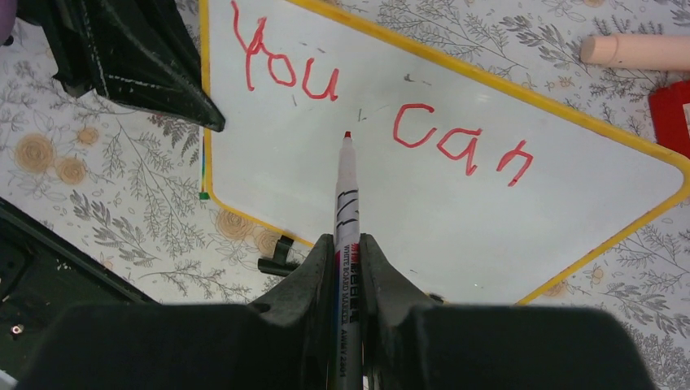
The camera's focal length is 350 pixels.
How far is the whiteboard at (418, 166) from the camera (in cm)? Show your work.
Real size ≈ 29.8 cm
Edges: (205, 77), (607, 246)
Size in the image = √((607 − 205)² + (246 − 77)²) = 436 px
Depth = focal length × real size ÷ size in the image = 350 × 29.8 ÷ 436 = 23.9 cm
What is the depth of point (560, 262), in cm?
26.3
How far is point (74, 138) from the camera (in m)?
0.36
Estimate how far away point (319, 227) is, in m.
0.31
